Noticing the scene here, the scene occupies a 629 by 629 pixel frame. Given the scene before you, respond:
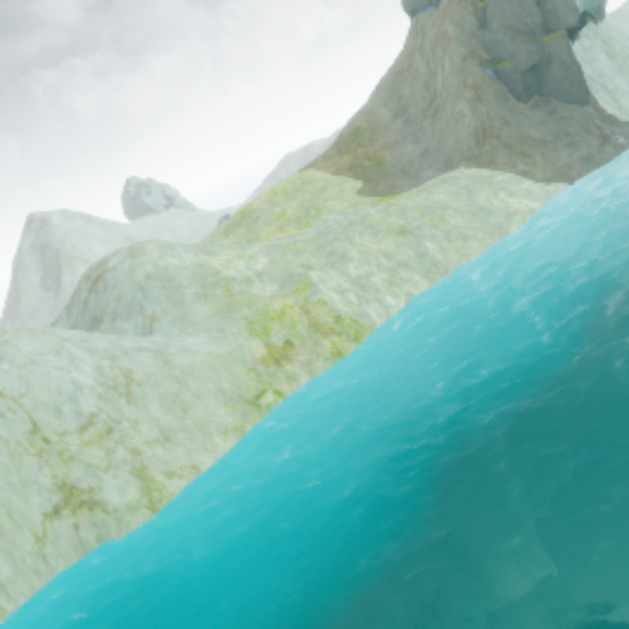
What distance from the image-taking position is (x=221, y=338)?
33.9 m

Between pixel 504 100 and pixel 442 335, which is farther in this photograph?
pixel 504 100

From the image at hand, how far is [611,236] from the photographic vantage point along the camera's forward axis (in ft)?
133

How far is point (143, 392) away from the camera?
30.2 metres

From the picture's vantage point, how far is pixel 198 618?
23586 millimetres

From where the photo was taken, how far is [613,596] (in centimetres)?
2533

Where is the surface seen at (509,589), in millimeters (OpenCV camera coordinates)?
(6084, 8563, 23928)

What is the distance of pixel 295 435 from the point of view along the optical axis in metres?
30.1

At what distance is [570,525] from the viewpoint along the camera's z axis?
1112 inches

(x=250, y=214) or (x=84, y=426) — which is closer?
(x=84, y=426)

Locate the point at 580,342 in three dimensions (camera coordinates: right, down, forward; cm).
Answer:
(1197, 123, 3417)

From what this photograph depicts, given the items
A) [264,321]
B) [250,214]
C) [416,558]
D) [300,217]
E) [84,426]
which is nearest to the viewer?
[416,558]

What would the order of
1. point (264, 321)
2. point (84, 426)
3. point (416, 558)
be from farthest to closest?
point (264, 321)
point (84, 426)
point (416, 558)

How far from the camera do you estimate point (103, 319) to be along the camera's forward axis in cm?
3876

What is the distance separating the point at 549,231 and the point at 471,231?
4.23m

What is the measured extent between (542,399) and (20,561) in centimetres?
2098

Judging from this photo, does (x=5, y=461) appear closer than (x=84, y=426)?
Yes

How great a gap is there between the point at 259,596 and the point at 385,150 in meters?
39.0

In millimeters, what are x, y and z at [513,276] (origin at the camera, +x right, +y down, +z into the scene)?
(10084, -1982, 38321)

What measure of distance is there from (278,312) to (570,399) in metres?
13.5

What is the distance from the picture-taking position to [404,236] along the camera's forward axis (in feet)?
133

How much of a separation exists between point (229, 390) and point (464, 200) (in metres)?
19.8

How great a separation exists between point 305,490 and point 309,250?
1647 cm
